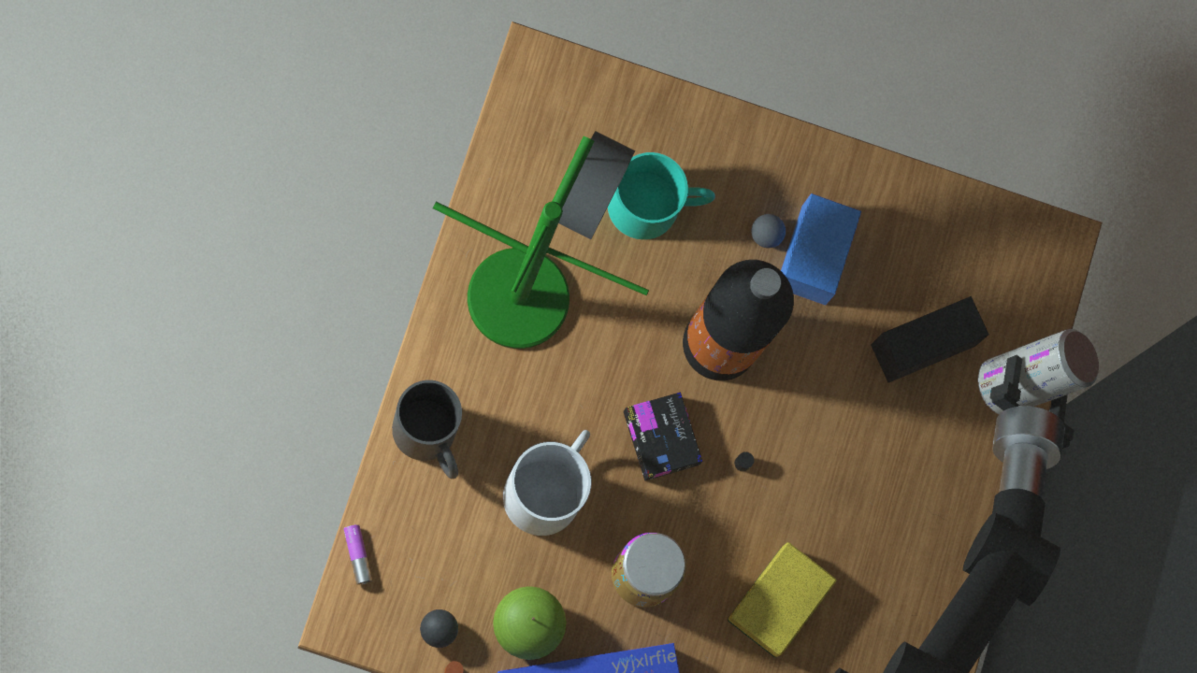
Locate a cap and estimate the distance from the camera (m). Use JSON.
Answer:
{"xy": [743, 461], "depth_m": 3.223}

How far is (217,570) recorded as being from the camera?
4073mm

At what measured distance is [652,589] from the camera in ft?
10.181

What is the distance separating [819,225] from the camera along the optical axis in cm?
325.5

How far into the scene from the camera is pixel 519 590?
313.1cm

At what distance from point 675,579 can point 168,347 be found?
50.22 inches

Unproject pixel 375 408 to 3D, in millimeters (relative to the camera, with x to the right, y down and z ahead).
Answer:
(-328, 107, 4150)

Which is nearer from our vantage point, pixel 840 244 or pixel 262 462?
pixel 840 244

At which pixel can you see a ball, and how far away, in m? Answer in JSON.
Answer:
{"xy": [768, 231], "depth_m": 3.268}

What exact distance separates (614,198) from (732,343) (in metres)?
0.259

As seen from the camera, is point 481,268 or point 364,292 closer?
point 481,268

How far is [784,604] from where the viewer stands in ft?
10.444

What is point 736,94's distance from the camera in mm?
4320

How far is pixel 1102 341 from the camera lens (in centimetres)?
430.4

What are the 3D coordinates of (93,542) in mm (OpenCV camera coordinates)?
(-728, 297, 4061)

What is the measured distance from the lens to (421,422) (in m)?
3.208

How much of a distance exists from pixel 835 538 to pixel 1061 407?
32.3 centimetres

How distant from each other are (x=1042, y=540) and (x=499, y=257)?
0.722 m
